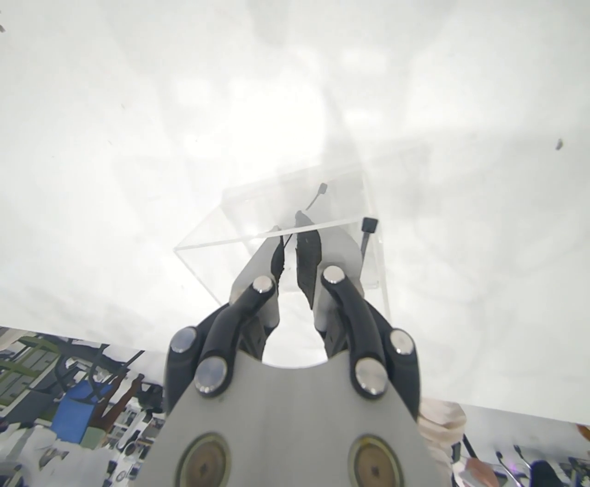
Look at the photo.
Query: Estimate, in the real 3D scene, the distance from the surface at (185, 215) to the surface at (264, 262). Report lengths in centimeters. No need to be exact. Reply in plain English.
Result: The 3D distance between the surface at (185, 215) and the surface at (264, 262) comes to 8 centimeters.
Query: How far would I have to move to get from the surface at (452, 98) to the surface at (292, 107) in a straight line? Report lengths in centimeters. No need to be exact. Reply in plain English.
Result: The segment joining the surface at (452, 98) and the surface at (292, 107) has a length of 6 centimeters.
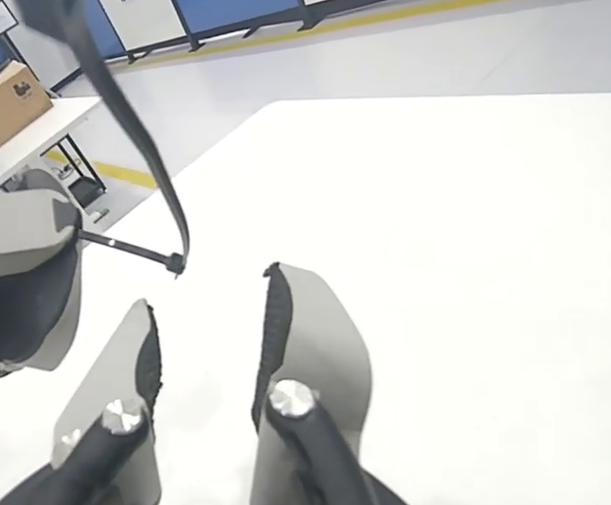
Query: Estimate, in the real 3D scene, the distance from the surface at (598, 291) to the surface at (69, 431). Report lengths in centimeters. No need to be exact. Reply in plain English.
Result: The 3D distance between the surface at (598, 291) and the surface at (69, 431) comes to 30 centimeters.
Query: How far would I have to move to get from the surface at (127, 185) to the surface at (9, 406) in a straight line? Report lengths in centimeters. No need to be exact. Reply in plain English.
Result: The segment joining the surface at (127, 185) and the surface at (9, 406) has a length of 216 centimeters.
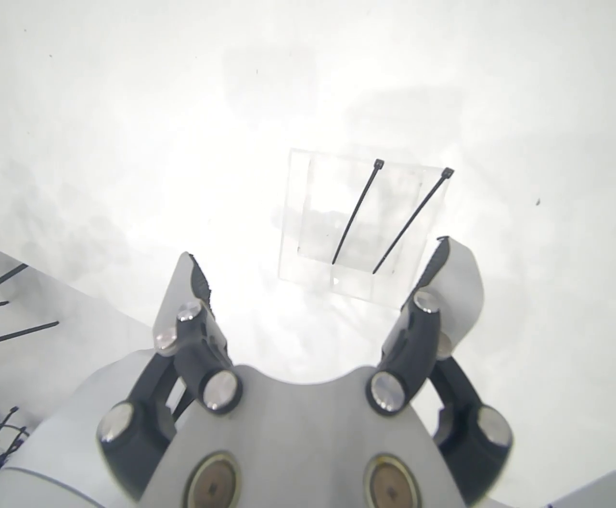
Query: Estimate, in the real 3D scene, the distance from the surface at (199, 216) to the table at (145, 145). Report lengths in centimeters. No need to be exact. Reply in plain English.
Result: The 3D distance between the surface at (199, 216) and the table at (145, 145) comes to 8 centimeters.
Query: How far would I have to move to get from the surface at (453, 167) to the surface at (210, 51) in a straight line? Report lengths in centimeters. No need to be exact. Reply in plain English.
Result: The segment joining the surface at (453, 167) and the surface at (210, 51) has a length of 20 centimeters.
